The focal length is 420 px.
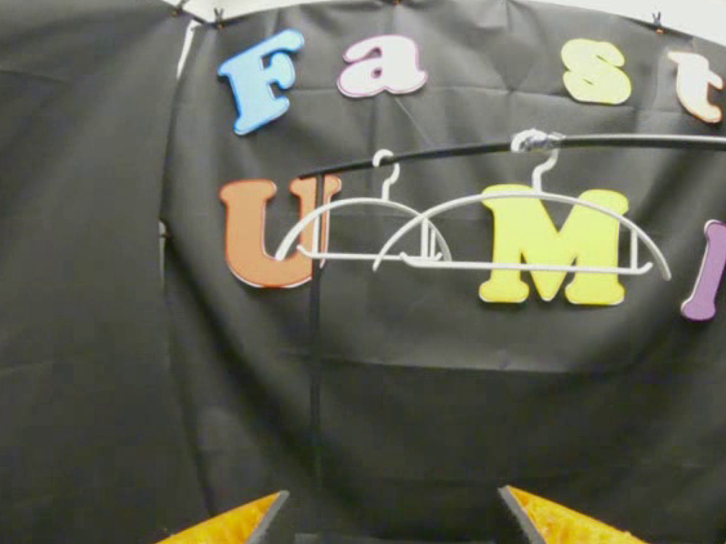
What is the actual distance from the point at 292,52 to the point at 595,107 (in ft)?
2.54

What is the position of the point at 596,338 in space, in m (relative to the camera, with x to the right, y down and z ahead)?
(0.525, 0.158, 0.811)

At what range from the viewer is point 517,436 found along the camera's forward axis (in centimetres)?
84.6

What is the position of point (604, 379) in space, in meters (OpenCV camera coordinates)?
(0.560, 0.272, 0.809)

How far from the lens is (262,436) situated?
3.264ft

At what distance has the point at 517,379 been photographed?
2.763 feet

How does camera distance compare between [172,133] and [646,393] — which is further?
[172,133]

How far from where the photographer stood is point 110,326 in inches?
32.16

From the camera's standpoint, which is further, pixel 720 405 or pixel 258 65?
pixel 258 65

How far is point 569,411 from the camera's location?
2.698 ft

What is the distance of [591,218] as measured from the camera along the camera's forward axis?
0.82 metres

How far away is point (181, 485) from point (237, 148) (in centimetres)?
102.3

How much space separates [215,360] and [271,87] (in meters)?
0.81

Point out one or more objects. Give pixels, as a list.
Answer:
- black rail [610,147]

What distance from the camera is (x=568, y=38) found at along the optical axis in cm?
81.4

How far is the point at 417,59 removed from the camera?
89.1cm

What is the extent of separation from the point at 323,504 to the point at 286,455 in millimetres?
189
